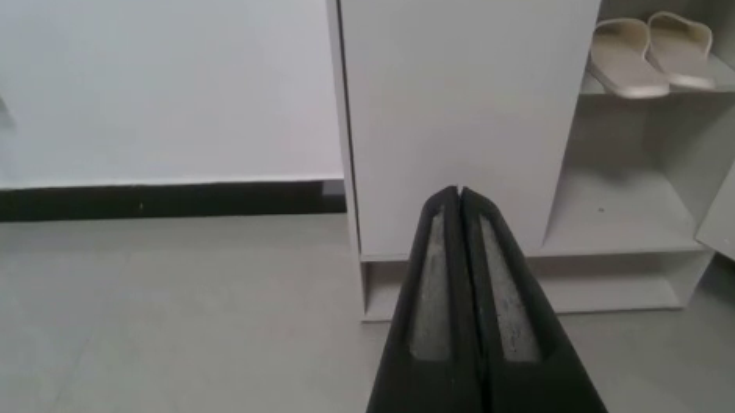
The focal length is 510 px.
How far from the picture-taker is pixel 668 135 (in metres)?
0.780

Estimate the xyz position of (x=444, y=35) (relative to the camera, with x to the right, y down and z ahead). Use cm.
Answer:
(7.4, -16.2, 48.8)

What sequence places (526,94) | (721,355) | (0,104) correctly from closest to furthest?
(526,94), (721,355), (0,104)

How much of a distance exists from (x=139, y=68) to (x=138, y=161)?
0.176m

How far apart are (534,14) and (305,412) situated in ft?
1.829

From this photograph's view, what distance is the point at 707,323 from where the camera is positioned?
2.466ft

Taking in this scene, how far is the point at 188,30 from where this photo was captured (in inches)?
30.75

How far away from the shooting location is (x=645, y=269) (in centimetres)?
80.0

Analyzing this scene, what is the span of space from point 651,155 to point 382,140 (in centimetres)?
53.2

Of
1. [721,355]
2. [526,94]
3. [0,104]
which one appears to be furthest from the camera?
[0,104]

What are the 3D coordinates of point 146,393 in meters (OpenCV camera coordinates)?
(-0.302, 0.258, 0.728)

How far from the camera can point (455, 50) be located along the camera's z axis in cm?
49.8

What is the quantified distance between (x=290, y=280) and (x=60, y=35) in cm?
48.8

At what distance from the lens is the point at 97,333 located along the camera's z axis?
81.2 cm

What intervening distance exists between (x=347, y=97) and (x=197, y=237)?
1.763ft

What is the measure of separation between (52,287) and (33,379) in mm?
174

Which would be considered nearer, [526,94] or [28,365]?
[526,94]

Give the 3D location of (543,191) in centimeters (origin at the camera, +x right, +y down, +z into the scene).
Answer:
(21.6, -1.8, 61.1)

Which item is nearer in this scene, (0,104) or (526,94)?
(526,94)

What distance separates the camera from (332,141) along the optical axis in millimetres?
883

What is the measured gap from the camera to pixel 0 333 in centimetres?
83.1

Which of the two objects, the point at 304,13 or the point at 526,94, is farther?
the point at 304,13

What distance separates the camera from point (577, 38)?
491mm
